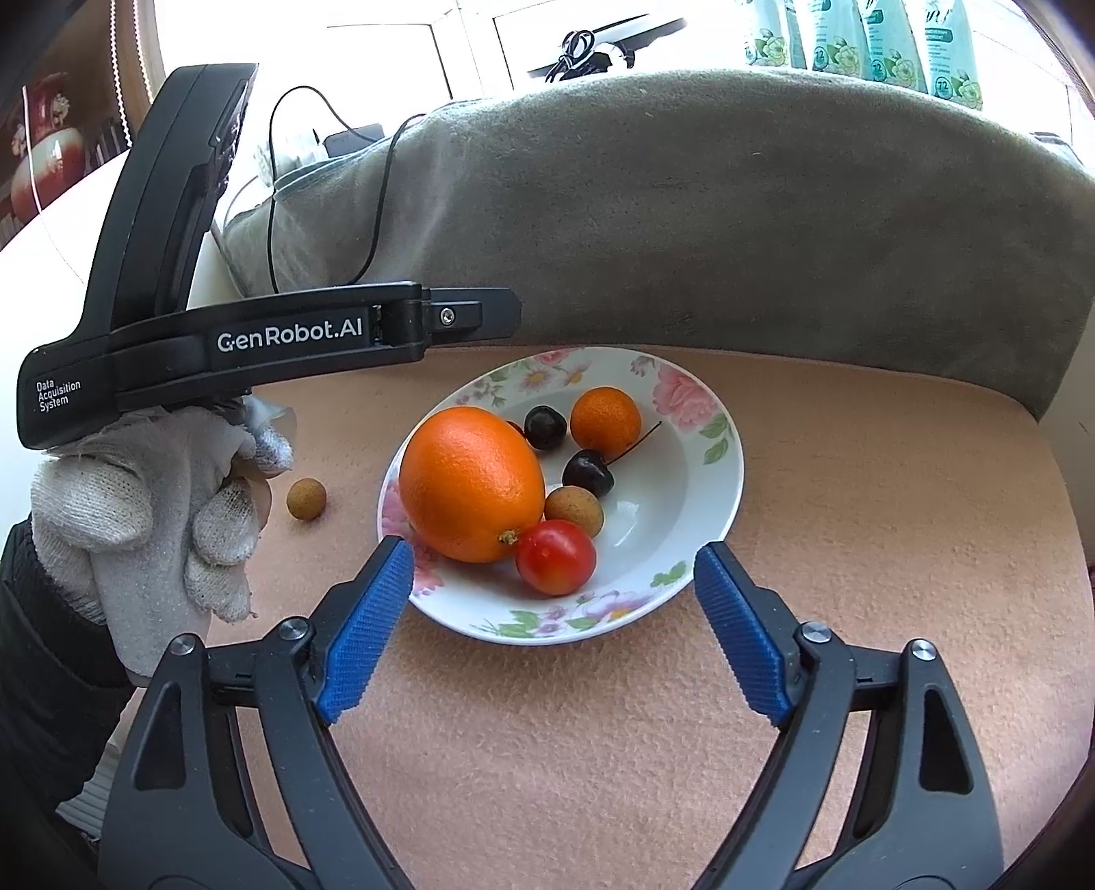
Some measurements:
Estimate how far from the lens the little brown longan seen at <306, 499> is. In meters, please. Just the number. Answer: 0.240
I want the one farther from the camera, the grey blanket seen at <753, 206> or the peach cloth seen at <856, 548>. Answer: grey blanket
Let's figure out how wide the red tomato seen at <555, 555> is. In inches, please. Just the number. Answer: 1.2
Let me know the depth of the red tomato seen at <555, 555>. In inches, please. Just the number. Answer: 6.1
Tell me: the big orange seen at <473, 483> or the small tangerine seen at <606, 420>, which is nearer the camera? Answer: big orange
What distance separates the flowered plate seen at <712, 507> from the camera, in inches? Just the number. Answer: 6.4
